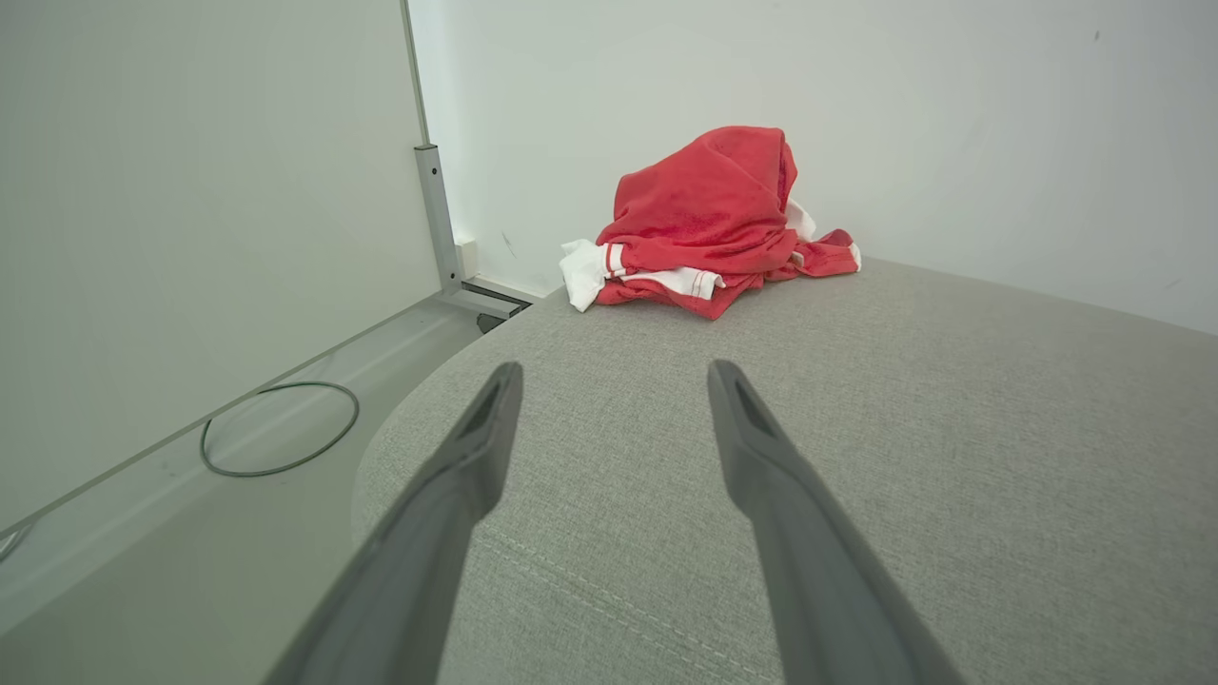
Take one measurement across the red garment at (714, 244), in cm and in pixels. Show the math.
Physical span: about 13.4 cm
Endpoints: (682, 148), (734, 300)
Span in pixels = sqrt((734 - 682)^2 + (300 - 148)^2) = 161 px
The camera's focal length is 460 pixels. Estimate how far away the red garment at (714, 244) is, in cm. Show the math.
Distance from the camera = focal length * physical span / span in pixels = 460 * 13.4 / 161 = 38.3 cm
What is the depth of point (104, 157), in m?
0.479
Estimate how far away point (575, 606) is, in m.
0.214
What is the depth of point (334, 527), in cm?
60.9
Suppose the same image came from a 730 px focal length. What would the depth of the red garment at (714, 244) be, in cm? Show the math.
Distance from the camera = focal length * physical span / span in pixels = 730 * 13.4 / 161 = 60.8 cm
